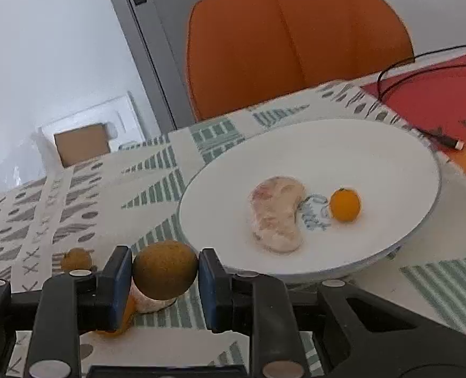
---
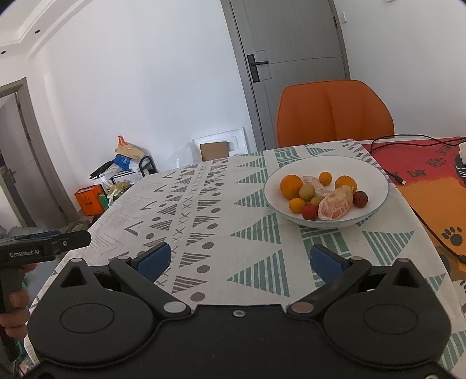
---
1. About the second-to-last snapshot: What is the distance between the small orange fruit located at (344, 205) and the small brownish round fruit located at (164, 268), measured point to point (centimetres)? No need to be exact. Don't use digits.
Twenty centimetres
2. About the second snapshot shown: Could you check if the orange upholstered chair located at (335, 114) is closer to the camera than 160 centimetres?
Yes
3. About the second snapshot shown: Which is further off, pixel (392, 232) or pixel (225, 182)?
Pixel (225, 182)
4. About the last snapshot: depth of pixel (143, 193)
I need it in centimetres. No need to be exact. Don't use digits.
Fifty-six centimetres
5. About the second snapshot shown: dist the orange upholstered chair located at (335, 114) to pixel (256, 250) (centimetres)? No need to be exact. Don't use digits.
Seventy-one centimetres
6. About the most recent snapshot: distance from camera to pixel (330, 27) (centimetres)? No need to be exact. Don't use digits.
One hundred twenty-four centimetres
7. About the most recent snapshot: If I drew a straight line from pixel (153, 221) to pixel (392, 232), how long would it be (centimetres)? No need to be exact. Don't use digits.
Forty-two centimetres
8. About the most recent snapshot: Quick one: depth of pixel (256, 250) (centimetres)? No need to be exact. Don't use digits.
Twenty-nine centimetres
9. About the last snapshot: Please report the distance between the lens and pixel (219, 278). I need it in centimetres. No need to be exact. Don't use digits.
Twenty-six centimetres
